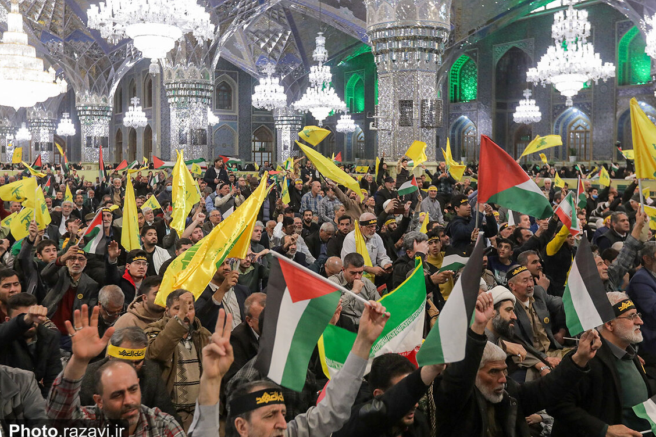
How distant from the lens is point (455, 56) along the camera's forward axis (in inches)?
974

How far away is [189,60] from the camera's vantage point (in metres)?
21.0

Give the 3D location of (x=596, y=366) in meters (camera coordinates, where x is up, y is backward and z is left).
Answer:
(-0.73, -3.30, -1.33)

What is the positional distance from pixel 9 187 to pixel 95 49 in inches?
734

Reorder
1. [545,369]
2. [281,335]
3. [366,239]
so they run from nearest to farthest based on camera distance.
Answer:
[281,335]
[545,369]
[366,239]

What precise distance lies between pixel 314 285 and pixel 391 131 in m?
11.7

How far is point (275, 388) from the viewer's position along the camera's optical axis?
2.46m

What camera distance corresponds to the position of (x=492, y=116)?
2560 cm

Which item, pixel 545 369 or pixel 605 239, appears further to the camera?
pixel 605 239

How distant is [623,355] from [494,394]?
901 mm

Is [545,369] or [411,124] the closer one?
[545,369]

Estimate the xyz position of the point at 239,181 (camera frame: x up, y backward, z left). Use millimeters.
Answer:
(762, -13840, 1833)

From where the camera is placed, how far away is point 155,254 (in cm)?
665

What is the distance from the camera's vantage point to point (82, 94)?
27.9m

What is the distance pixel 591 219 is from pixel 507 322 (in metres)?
6.54

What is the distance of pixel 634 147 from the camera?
18.0 ft

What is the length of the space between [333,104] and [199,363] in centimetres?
1876

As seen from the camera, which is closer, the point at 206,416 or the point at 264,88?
the point at 206,416

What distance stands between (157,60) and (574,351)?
70.9 feet

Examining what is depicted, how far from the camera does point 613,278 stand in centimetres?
581

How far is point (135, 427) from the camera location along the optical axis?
2650 millimetres

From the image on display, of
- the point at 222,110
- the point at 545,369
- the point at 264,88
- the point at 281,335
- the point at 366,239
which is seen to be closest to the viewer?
the point at 281,335

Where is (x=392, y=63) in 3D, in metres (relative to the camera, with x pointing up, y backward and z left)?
(3.20, -13.87, -1.33)
